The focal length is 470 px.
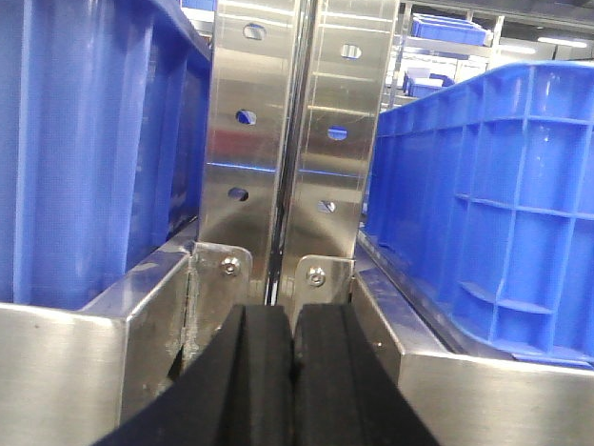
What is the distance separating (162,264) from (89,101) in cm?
10.8

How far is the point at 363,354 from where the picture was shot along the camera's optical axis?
3.57 inches

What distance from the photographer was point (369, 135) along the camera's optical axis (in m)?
0.307

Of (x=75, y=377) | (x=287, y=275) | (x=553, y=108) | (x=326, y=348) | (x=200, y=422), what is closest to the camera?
(x=200, y=422)

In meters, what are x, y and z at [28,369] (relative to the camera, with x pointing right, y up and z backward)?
(-0.111, -0.060, -0.196)

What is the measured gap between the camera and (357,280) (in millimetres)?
326

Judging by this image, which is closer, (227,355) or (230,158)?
(227,355)

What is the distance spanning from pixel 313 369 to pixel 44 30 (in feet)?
0.640

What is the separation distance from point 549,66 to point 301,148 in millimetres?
147

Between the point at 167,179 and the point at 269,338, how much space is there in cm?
26.7

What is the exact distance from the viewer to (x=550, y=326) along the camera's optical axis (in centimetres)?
27.6

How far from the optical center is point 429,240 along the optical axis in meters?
0.395

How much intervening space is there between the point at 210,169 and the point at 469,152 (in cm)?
17.5

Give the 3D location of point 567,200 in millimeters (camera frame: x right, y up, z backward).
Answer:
(150, 13, -267)

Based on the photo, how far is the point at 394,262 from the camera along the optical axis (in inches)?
18.70

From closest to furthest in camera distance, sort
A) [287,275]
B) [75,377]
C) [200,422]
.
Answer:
[200,422] → [75,377] → [287,275]

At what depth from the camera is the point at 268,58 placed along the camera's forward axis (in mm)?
281

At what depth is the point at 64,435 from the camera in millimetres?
201

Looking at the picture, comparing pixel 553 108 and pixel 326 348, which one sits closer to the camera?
pixel 326 348

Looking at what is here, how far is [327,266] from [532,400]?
0.149 metres

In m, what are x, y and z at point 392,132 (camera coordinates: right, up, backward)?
(0.111, 0.104, -0.545)

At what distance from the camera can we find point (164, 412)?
0.073 meters
